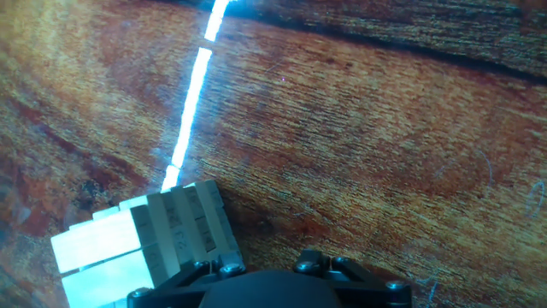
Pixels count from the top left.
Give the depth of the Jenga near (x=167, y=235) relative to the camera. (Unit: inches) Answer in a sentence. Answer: In camera coordinates, the Jenga near (x=167, y=235) has a depth of 10.2 inches.
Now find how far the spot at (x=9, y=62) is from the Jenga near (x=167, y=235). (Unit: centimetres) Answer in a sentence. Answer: The direct distance between the Jenga near (x=167, y=235) and the spot at (x=9, y=62) works out to 32.4 centimetres.
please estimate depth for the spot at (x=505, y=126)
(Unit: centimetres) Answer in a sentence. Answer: The camera is separated from the spot at (x=505, y=126) by 24.5 centimetres.
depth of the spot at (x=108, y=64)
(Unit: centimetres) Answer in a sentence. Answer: The camera is separated from the spot at (x=108, y=64) by 37.6 centimetres.
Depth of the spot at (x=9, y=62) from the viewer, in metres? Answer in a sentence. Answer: In this image, the depth of the spot at (x=9, y=62) is roughly 0.433 metres.
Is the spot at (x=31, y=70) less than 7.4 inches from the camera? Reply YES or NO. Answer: NO
